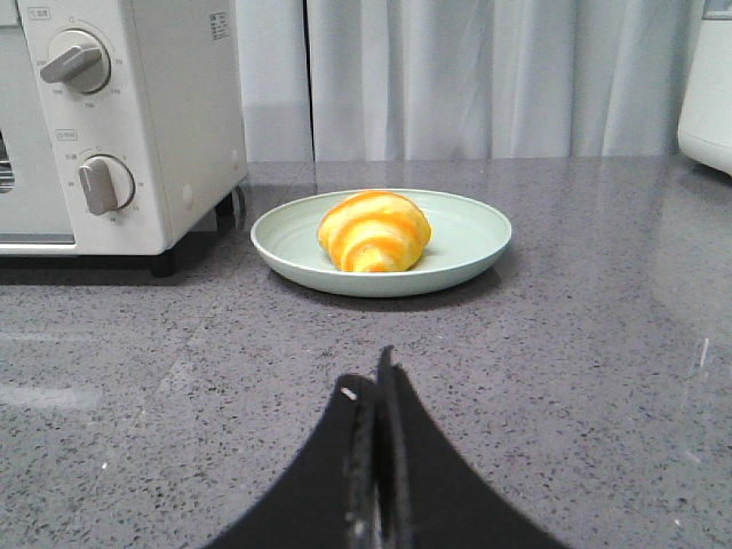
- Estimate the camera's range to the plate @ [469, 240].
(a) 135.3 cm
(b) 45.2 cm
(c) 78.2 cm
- b
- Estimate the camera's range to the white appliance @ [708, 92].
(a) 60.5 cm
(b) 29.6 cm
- a
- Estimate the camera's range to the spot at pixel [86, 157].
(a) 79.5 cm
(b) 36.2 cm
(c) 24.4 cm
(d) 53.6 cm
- b
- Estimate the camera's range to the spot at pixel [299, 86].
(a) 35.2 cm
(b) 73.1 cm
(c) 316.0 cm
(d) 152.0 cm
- b
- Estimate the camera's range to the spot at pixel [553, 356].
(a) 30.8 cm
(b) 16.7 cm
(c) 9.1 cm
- a
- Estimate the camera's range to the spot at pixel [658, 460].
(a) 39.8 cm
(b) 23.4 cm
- b
